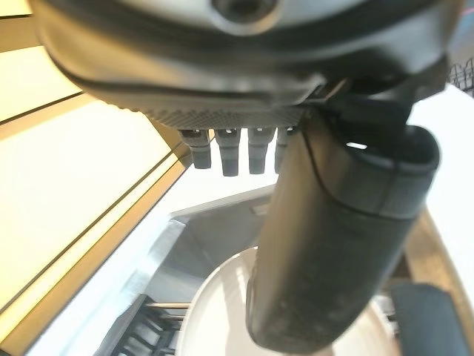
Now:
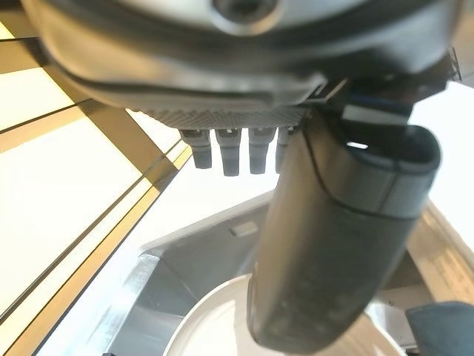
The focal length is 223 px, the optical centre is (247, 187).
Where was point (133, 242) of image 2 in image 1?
[162, 208]
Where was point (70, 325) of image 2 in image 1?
[113, 270]
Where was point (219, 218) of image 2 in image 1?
[242, 197]
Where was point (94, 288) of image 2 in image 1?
[131, 243]
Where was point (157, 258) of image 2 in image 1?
[183, 224]
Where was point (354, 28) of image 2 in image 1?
on the gripper
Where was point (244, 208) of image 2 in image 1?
[265, 191]
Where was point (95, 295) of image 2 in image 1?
[132, 248]
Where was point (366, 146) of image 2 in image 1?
on the gripper
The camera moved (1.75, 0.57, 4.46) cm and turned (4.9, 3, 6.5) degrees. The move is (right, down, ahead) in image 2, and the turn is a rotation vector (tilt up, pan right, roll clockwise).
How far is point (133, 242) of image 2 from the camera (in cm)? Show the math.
In image 1: (162, 208)
Lens distortion: small
Without the rotation = (162, 208) rotated by (-4.9, -3, -6.5) degrees = (151, 239)
Parallax in x = 151 - 133 = 18 px
Pixels from centre = 151 - 247 = -96 px
Depth = (focal length · move right - pixels from centre · move ahead) / parallax = (223 · 1.75 - (-96) · 4.46) / 18 = (390.25 - (-428.16)) / 18 = 818.41 / 18 = 45.5 cm
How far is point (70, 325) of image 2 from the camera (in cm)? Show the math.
In image 1: (113, 270)
Lens distortion: small
Without the rotation = (113, 270) rotated by (-4.9, -3, -6.5) degrees = (103, 312)
Parallax in x = 103 - 70 = 33 px
Pixels from centre = 103 - 247 = -144 px
Depth = (focal length · move right - pixels from centre · move ahead) / parallax = (223 · 1.75 - (-144) · 4.46) / 33 = (390.25 - (-642.24)) / 33 = 1032.49 / 33 = 31.3 cm
